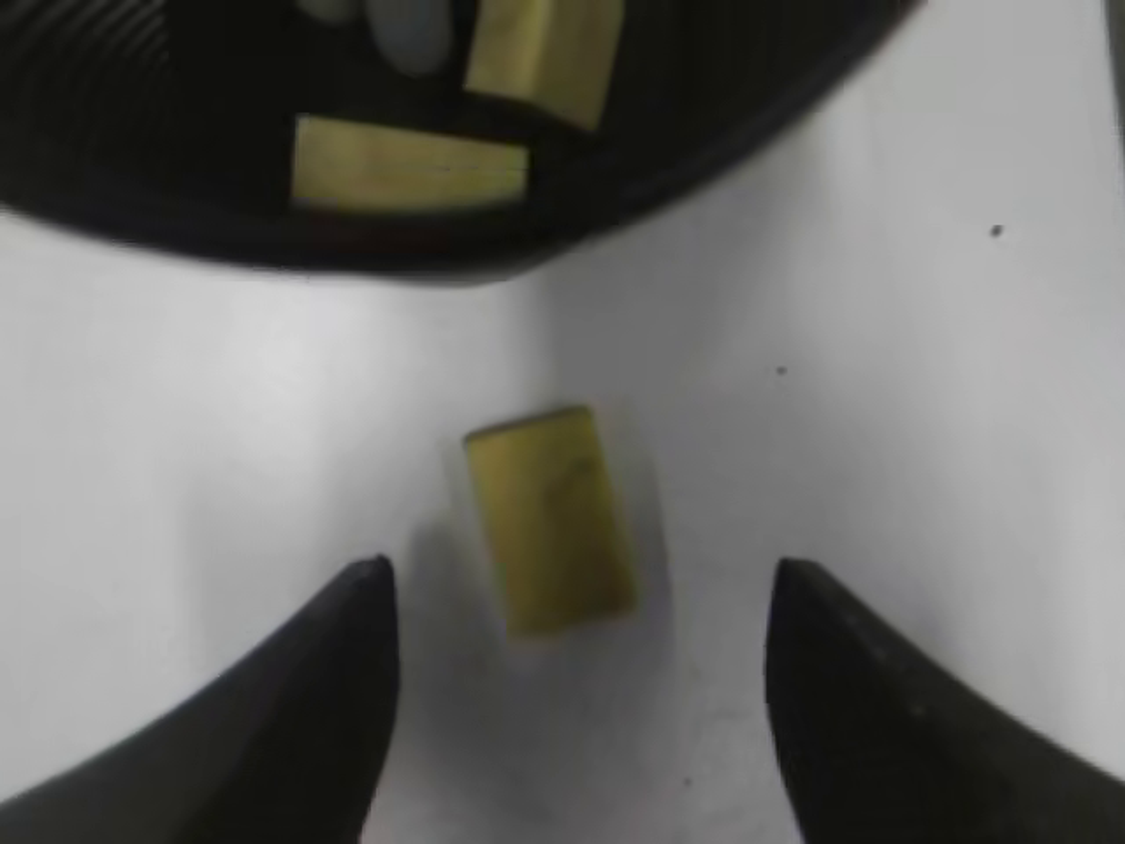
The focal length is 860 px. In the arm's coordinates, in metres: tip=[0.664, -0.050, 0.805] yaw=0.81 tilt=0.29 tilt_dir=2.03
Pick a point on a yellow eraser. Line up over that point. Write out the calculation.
Yellow eraser: at (540, 479)
Where the gripper would land: (565, 571)
Gap right in the picture ≈ -0.004 m
Gap up in the picture ≈ 0.016 m
Picture right, in the arm's axes = (cos(yaw), sin(yaw)) = (cos(0.81), sin(0.81)) = (0.689, 0.724)
Picture up, in the arm's axes = (-sin(yaw), cos(yaw)) = (-0.724, 0.689)
Move = gap right × picture right + gap up × picture up = -0.004 × (0.689, 0.724) + 0.016 × (-0.724, 0.689) = (-0.014, 0.008) m
Goal = tip + move = (0.664, -0.050) + (-0.014, 0.008) = (0.650, -0.042) m
Distance to move = √((-0.014)² + 0.008²) = 0.016 m
Lined up to begin with (within 0.02 m)? 0.016 < 0.02, so yes
